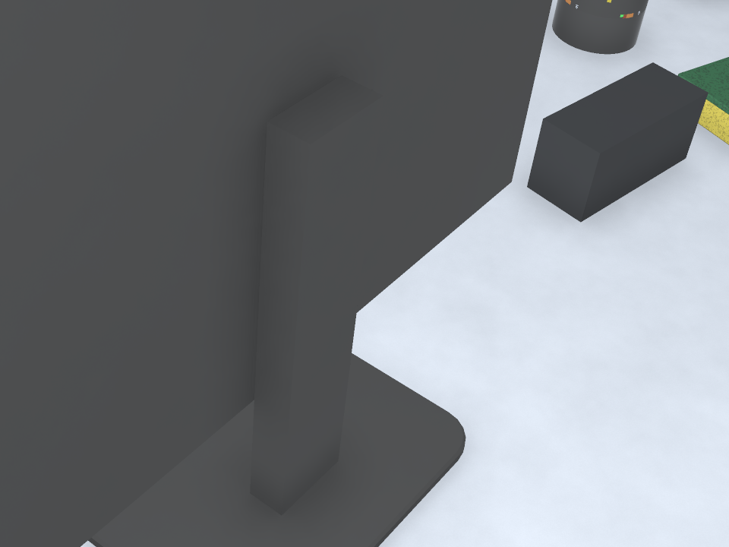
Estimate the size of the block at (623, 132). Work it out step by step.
Physical size ≈ 17.1 cm
Edge pixels: (531, 189), (698, 87)
Apparent size = √((698 − 531)² + (189 − 87)²) = 196 px
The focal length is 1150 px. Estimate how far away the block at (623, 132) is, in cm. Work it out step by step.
Depth = focal length × physical size / apparent size = 1150 × 17.1 / 196 = 100.3 cm
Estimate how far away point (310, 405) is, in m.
0.644
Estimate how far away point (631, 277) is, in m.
0.897
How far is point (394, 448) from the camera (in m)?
0.733
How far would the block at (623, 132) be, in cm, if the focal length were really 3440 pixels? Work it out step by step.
Depth = focal length × physical size / apparent size = 3440 × 17.1 / 196 = 300.1 cm
